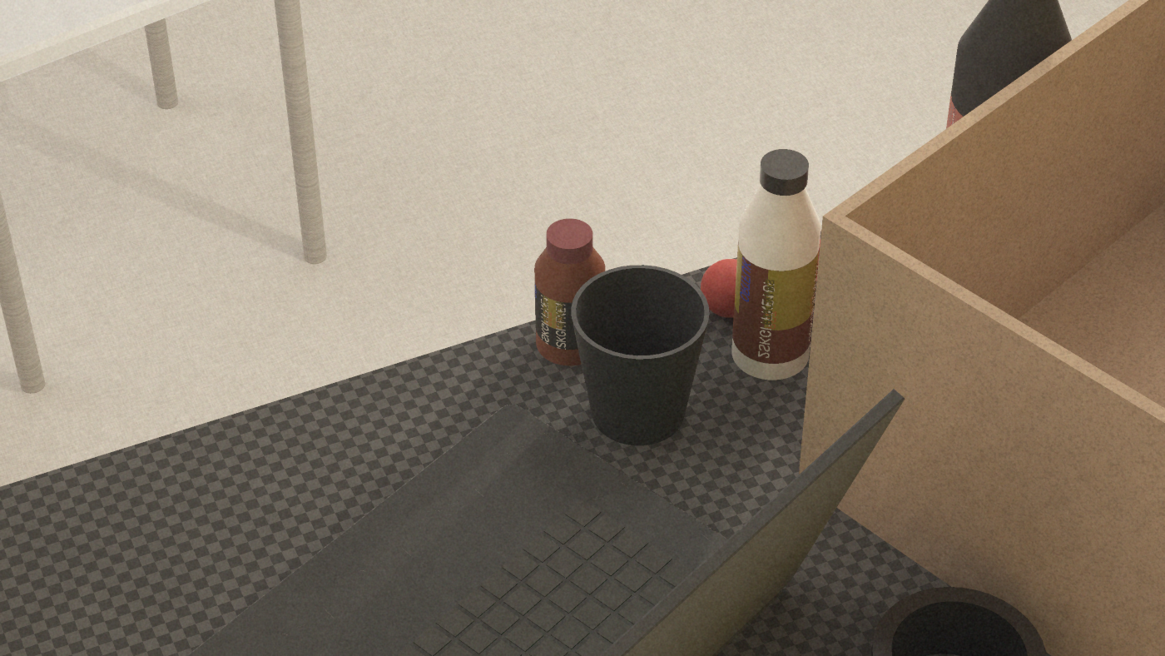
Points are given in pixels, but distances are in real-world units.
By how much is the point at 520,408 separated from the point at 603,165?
1.472 metres

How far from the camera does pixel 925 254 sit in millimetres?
1376

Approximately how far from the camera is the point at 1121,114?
148.5 cm

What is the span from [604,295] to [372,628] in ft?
0.875

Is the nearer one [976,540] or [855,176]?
[976,540]

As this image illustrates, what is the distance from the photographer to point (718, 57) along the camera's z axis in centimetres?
307.0

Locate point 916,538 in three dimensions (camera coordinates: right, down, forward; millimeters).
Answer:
(202, 127, 1364)

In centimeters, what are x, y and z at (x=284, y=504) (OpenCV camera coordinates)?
(-18.7, 11.1, 141.3)

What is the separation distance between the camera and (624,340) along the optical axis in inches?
57.83

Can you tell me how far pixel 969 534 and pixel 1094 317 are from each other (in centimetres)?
27.1

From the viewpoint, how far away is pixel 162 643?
133.3 centimetres

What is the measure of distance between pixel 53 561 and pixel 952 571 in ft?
1.789

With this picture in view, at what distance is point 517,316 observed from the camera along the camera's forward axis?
2.698 metres

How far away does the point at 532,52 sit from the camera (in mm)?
3079

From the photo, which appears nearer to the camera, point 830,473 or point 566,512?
point 830,473

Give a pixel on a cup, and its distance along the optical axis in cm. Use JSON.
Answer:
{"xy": [639, 327], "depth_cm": 146.5}

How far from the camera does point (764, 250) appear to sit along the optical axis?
1.417 m

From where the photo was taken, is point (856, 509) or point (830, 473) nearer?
point (830, 473)
